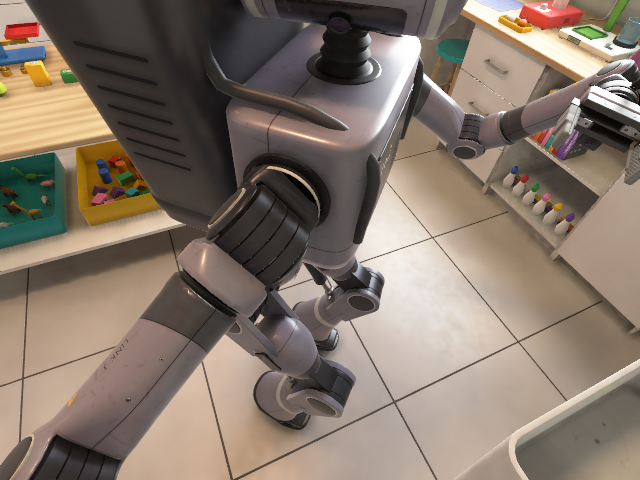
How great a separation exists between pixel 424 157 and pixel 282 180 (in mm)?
2012

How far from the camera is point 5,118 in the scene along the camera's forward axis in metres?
1.138

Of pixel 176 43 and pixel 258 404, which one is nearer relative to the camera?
pixel 176 43

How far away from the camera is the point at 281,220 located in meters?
0.386

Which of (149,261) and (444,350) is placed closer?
(444,350)

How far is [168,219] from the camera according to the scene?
1.549m

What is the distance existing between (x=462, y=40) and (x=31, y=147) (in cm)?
235.2

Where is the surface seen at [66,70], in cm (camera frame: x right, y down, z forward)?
(-87.0, -58.2, 127.4)

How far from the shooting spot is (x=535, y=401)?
135.9 cm

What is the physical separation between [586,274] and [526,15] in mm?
1204

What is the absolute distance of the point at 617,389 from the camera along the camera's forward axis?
842 mm

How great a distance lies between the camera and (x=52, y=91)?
1250 millimetres

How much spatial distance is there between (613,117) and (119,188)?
5.580 feet

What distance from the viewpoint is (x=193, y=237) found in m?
1.774

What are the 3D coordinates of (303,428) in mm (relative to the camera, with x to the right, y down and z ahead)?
(-56, 640, 1262)

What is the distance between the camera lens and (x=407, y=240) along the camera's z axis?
1.830 metres

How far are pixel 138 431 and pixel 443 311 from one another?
1.419m

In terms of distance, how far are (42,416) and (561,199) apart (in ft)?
8.034

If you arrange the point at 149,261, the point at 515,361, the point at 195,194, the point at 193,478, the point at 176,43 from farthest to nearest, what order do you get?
the point at 149,261, the point at 515,361, the point at 193,478, the point at 195,194, the point at 176,43

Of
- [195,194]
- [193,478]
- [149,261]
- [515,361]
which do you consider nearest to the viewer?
[195,194]

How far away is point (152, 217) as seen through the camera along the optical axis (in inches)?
61.10

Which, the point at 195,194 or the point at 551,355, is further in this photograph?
the point at 551,355

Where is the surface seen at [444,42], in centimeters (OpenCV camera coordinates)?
(76.9, -122.0, 229.5)
